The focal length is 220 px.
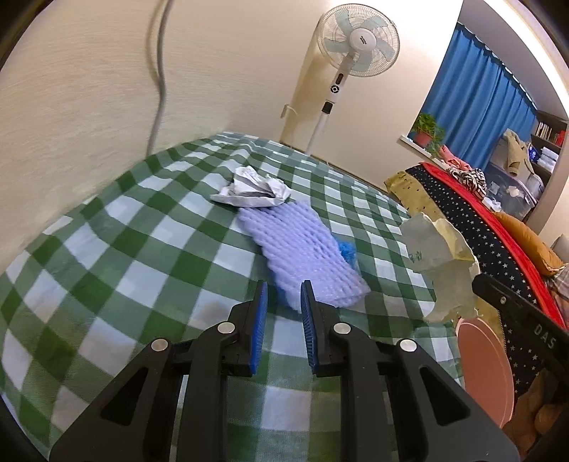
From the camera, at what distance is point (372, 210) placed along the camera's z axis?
393 millimetres

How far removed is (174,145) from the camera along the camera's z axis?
0.308 m

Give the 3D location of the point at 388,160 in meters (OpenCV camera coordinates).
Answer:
(0.742, -0.515, 1.385)

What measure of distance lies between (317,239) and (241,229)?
0.080m

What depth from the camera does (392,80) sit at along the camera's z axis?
1.043 meters

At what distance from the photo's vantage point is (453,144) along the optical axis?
1.620 meters

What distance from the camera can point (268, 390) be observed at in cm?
11.6

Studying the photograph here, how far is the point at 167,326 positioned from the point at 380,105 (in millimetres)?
1547

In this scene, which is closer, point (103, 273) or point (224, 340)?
point (224, 340)

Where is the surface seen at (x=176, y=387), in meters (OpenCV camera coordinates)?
(-0.038, 0.056, 0.056)

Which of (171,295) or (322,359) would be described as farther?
(171,295)

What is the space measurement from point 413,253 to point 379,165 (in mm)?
1449

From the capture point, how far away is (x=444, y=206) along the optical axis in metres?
0.626

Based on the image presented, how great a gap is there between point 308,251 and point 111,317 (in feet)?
0.601

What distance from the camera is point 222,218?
22.7 cm

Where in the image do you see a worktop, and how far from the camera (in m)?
(106, 248), 0.135 m

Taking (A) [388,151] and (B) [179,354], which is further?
(A) [388,151]

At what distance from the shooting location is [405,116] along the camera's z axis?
1.171 meters
